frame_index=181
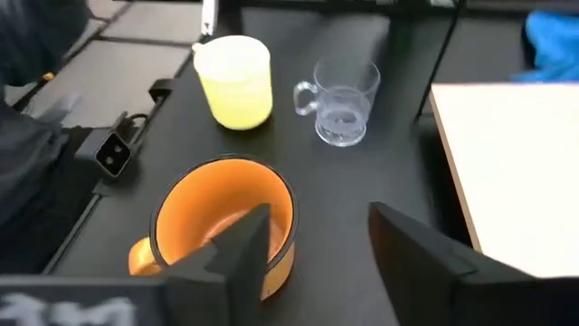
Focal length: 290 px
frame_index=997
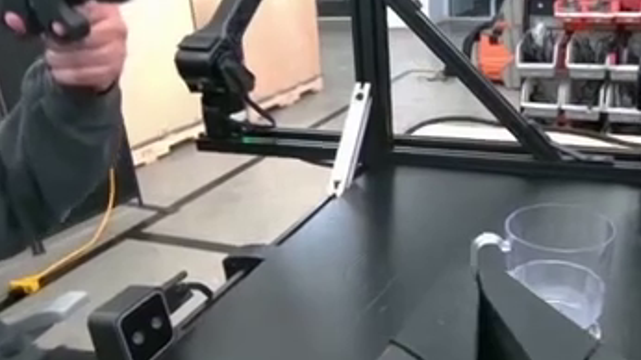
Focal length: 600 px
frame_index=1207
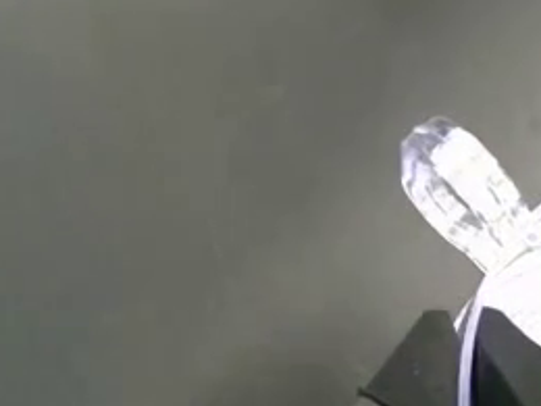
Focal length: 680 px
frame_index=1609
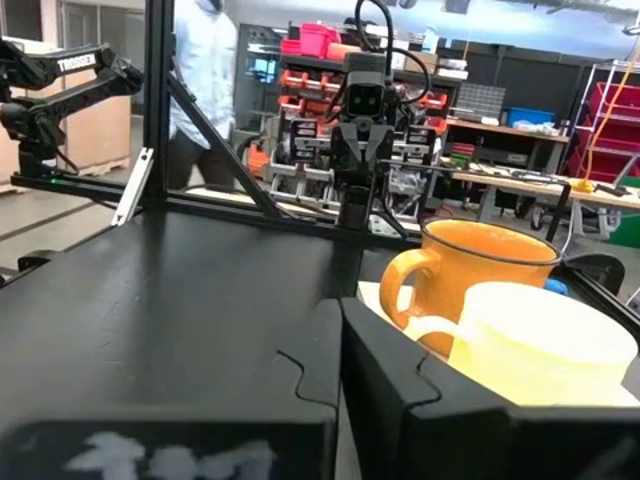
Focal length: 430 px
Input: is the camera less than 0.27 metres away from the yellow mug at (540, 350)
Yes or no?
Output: yes
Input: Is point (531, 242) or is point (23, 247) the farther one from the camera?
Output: point (23, 247)
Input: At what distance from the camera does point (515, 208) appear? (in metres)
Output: 3.99 metres
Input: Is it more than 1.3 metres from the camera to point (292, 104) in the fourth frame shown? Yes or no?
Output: yes
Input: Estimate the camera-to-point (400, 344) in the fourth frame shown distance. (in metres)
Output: 0.08 metres
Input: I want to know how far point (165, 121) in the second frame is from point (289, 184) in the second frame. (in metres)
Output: 0.84 metres
